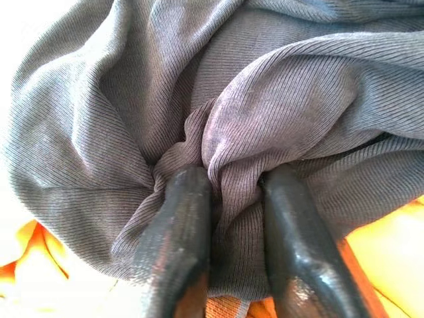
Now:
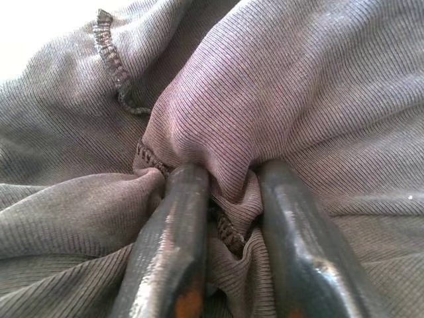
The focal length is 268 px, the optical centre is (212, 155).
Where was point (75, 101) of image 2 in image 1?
[164, 70]
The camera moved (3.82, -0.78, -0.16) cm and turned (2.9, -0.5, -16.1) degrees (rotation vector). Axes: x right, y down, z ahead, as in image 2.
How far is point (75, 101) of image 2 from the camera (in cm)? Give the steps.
Same point in image 1: (164, 70)
Lens distortion: small
With the camera's turn undone = (164, 70) rotated by (-2.9, 0.5, 16.1) degrees = (190, 75)
Parallax in x = 190 − 75 = 115 px
Pixels from centre = 190 − 212 = -22 px
Depth = (focal length × move right − pixels from centre × move ahead) / parallax = (268 × 3.82 − (-22) × (-0.16)) / 115 = (1023.76 − 3.52) / 115 = 1020.24 / 115 = 8.9 cm
